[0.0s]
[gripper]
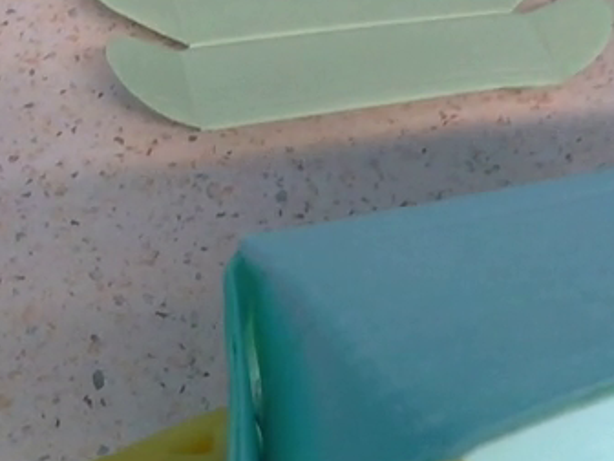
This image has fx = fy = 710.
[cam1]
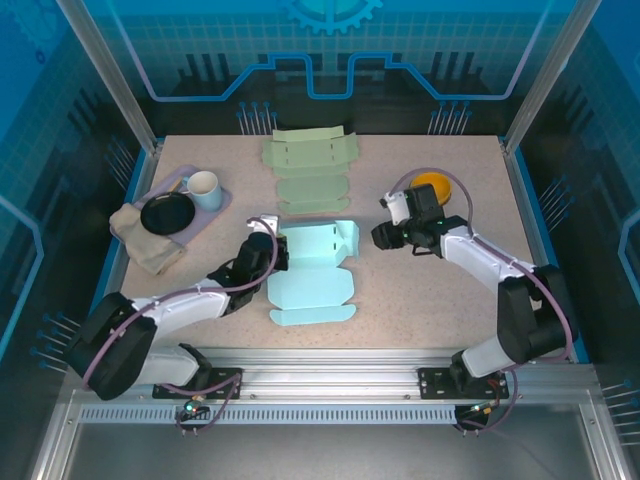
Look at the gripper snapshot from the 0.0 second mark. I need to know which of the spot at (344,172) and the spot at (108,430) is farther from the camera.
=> the spot at (344,172)
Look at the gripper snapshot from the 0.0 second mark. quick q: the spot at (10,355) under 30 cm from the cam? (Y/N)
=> Y
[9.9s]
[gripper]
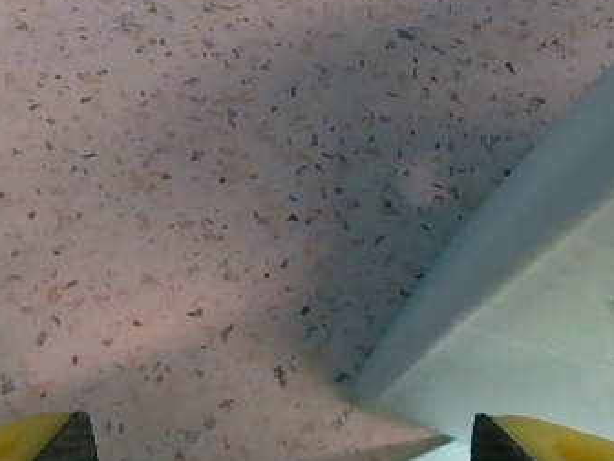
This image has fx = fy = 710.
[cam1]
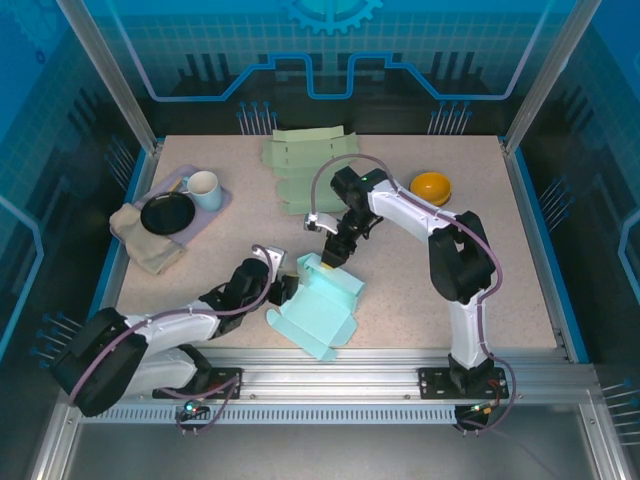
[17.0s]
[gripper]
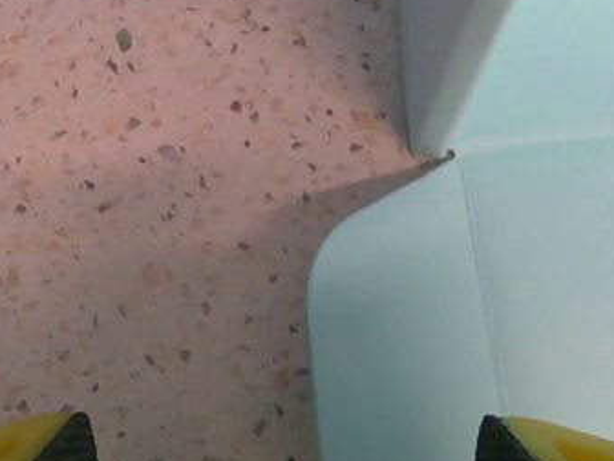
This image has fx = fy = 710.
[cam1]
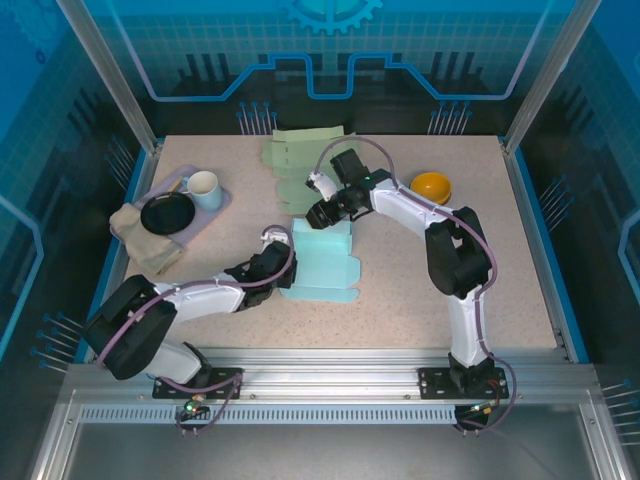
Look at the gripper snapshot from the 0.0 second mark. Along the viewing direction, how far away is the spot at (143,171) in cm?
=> roughly 24.2 cm
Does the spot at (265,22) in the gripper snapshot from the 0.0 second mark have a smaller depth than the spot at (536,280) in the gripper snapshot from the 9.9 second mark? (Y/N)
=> N
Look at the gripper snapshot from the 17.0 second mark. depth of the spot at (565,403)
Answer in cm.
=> roughly 13.2 cm
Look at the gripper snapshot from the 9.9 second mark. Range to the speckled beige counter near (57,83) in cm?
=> roughly 16.5 cm
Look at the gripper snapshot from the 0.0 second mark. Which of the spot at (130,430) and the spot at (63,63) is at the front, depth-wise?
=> the spot at (130,430)
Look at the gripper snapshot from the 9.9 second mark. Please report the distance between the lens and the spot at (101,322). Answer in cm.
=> roughly 14.5 cm
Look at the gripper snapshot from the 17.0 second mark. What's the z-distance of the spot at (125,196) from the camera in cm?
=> roughly 14.2 cm
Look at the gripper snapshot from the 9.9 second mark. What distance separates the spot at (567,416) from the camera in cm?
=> roughly 12.4 cm
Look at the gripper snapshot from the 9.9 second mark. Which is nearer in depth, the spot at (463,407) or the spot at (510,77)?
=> the spot at (463,407)
